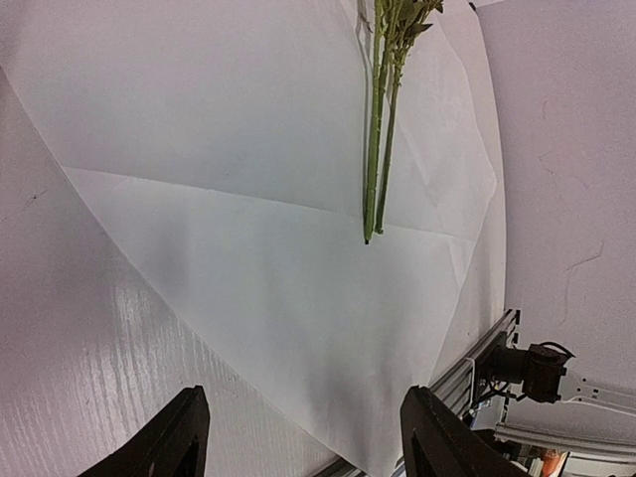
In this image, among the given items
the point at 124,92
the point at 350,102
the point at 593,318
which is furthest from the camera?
the point at 593,318

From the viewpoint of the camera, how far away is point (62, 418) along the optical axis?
10.9 cm

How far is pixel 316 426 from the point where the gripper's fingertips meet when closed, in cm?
16.1

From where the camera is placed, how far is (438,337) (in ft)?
1.227

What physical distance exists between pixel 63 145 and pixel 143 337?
95 mm

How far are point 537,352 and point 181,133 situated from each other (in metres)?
0.588

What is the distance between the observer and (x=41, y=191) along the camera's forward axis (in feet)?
0.362

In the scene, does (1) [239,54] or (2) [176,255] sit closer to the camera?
(2) [176,255]

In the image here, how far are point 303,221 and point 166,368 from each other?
0.397ft

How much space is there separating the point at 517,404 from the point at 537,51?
83.9cm

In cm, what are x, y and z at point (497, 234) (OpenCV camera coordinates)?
(35.8, 0.3, 57.9)

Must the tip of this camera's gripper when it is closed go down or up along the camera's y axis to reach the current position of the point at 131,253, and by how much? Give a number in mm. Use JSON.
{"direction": "up", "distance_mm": 42}

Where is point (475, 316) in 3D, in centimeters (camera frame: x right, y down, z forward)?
(26.4, 13.4, 48.5)

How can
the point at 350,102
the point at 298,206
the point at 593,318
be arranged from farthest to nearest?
the point at 593,318, the point at 350,102, the point at 298,206

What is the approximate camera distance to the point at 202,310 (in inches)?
6.52

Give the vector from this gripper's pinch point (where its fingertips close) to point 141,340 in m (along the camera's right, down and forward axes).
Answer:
(-0.080, -0.001, 0.048)

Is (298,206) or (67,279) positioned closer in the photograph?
(67,279)

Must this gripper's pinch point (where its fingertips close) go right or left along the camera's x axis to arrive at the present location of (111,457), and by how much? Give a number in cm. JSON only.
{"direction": "left", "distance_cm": 4.3}

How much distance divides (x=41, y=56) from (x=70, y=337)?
0.126m

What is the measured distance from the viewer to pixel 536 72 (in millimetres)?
590

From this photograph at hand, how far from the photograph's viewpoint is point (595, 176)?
51.8 cm

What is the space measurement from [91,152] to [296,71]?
14.5cm

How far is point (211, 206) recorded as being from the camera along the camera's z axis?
6.71 inches

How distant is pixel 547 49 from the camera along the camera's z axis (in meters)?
0.563

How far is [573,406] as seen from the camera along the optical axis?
54.1 centimetres

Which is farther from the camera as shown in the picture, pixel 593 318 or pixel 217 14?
pixel 593 318

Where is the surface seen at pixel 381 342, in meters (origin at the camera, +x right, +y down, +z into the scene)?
(0.063, 0.097, 0.282)
